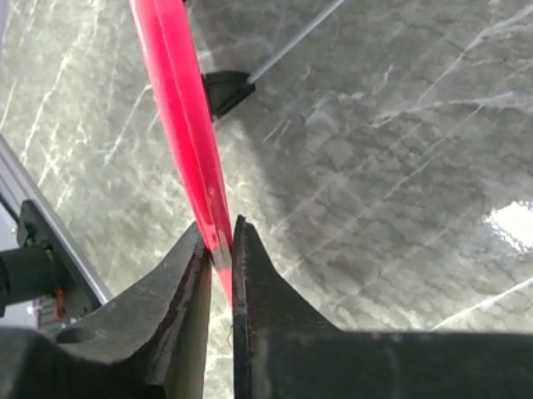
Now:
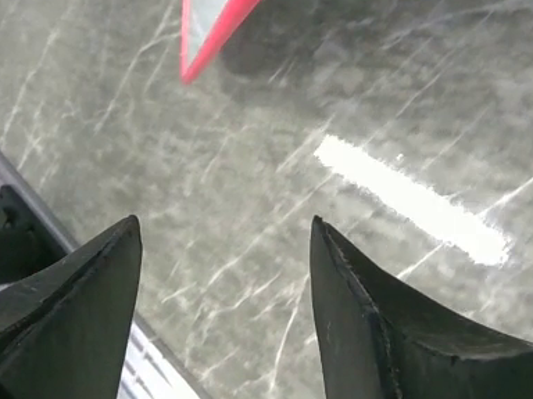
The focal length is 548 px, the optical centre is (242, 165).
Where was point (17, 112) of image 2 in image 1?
[36, 131]
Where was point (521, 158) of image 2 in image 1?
[505, 264]
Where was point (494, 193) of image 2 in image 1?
[477, 294]
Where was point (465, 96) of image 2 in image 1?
[452, 190]
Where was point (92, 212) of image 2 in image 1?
[103, 239]
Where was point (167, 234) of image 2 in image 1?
hidden
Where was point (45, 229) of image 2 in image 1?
[62, 248]
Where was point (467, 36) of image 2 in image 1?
[455, 128]
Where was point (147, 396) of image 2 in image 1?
out of view
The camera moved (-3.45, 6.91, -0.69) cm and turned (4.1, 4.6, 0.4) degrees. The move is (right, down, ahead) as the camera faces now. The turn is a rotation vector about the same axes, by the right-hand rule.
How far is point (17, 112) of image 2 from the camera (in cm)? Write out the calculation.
Same point in image 1: (36, 131)
Lens distortion: small
Without the rotation = (36, 131) rotated by (-4.1, -4.6, -0.4) degrees = (-16, 171)
Disparity in y = 171 − 112 = 59 px
Pixels from centre = 171 − 165 = 6 px
Depth = (focal length × move down − pixels from centre × move ahead) / disparity = (548 × 6.91 − 6 × (-0.69)) / 59 = (3786.68 − (-4.14)) / 59 = 3790.82 / 59 = 64.3 cm
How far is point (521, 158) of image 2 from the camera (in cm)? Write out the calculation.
Same point in image 1: (505, 264)
Lens distortion: small
Without the rotation = (505, 264) rotated by (-4.1, -4.6, -0.4) degrees = (457, 299)
Disparity in y = 299 − 158 = 141 px
Pixels from centre = 299 − 165 = 134 px
Depth = (focal length × move down − pixels from centre × move ahead) / disparity = (548 × 6.91 − 134 × (-0.69)) / 141 = (3786.68 − (-92.46)) / 141 = 3879.14 / 141 = 27.5 cm
